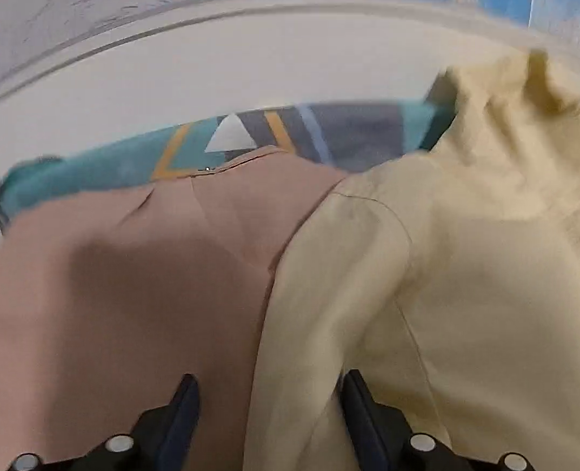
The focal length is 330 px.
What's the camera depth reading for pixel (x=327, y=121) (cm)? Format: JSON Answer: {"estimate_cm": 26.4}
In this picture, how far from the camera is pixel (x=113, y=149) (cm)? Format: JSON Answer: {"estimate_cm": 24.3}
Please report the distance between the lens and pixel (x=425, y=78). (Unit: cm) Format: JSON Answer: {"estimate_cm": 26.7}
Is distance camera to pixel (x=266, y=417) smaller than 7.6 cm? Format: JSON Answer: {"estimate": false}
Now determine: pixel (x=155, y=73) or pixel (x=446, y=290), which is farther from the camera? Format: JSON Answer: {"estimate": "pixel (x=155, y=73)"}
How much distance separates the camera from pixel (x=132, y=150) (cm)? Format: JSON Answer: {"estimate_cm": 24.6}
How much is the distance from pixel (x=113, y=149) to pixel (x=155, y=73) (cm)? Format: JSON Answer: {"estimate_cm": 7.3}
